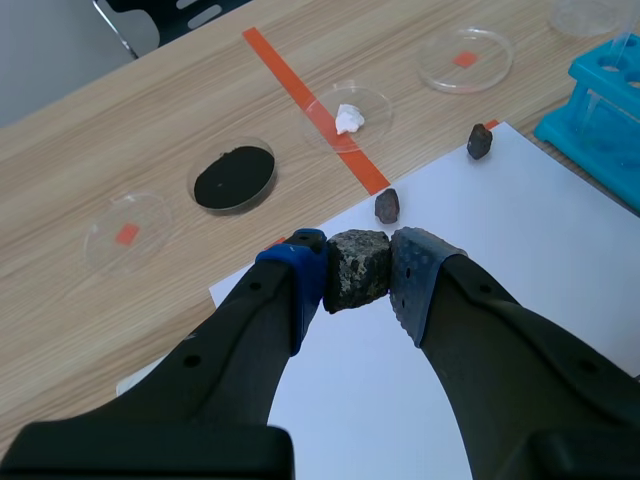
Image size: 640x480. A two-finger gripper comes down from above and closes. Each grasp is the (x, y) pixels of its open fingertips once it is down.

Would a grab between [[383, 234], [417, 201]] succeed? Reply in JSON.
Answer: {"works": false, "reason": "slips"}

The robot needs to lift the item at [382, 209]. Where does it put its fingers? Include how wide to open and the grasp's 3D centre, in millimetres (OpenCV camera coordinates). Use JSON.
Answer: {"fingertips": [[362, 212], [412, 208]], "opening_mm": 41, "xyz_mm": [53, -30, 324]}

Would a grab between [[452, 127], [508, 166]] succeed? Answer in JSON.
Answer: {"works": true}

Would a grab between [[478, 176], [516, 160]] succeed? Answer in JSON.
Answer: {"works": false, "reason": "misses"}

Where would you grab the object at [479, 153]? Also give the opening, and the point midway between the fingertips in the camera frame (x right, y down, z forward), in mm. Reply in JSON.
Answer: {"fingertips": [[454, 145], [503, 149]], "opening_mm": 40, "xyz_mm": [133, -86, 337]}

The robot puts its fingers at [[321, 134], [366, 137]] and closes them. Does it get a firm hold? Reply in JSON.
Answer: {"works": false, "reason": "slips"}

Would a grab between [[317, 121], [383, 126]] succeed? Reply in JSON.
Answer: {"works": true}

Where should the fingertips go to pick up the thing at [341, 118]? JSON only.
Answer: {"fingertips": [[328, 123], [374, 122]]}

